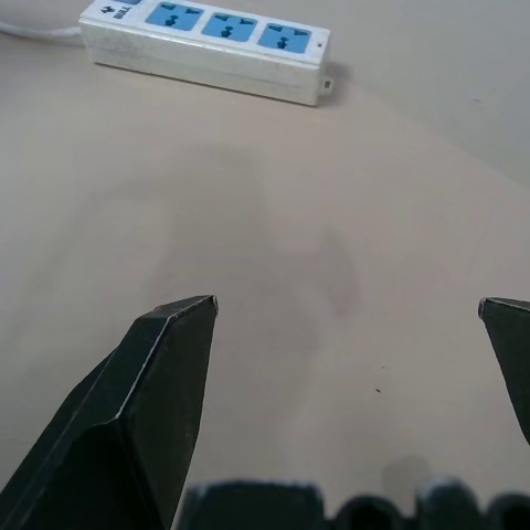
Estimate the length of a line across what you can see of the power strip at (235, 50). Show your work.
Physical size ≈ 16.8 cm
Endpoints: (79, 20), (324, 68)
Size in the image = sqrt((324 - 79)^2 + (68 - 20)^2) = 250 px
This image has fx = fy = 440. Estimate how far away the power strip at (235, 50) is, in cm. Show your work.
Distance = focal length * physical size / size in the image = 440 * 16.8 / 250 = 29.6 cm
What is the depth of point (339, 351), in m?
0.219
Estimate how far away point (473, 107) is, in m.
0.365
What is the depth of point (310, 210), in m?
0.274
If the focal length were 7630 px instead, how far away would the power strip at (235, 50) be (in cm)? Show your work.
Distance = focal length * physical size / size in the image = 7630 * 16.8 / 250 = 512.7 cm
